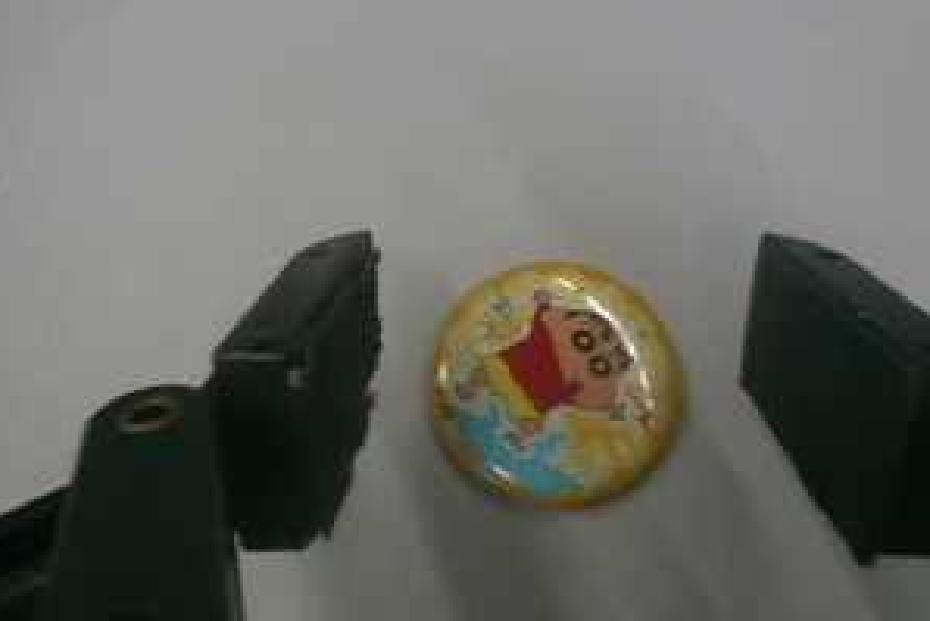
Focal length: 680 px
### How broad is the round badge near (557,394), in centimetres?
Around 4.4 centimetres, I'd say.

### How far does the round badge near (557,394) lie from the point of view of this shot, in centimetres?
Close to 11.8 centimetres.

